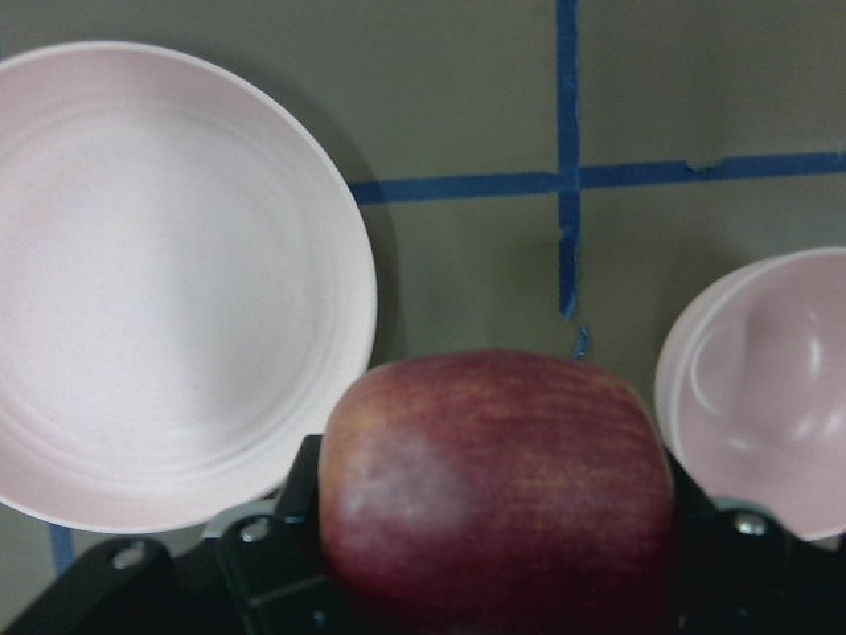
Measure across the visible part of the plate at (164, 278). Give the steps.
Actual span ≈ 19.2 cm
Edge pixels: (188, 56), (188, 525)
Apparent span = 525 − 56 = 469 px
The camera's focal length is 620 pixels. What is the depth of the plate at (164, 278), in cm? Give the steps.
Depth = focal length × actual span ÷ apparent span = 620 × 19.2 ÷ 469 = 25.4 cm
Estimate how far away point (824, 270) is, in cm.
25.3
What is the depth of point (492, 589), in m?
0.109
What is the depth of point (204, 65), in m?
0.232
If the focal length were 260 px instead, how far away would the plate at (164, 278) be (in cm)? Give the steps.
Depth = focal length × actual span ÷ apparent span = 260 × 19.2 ÷ 469 = 10.6 cm
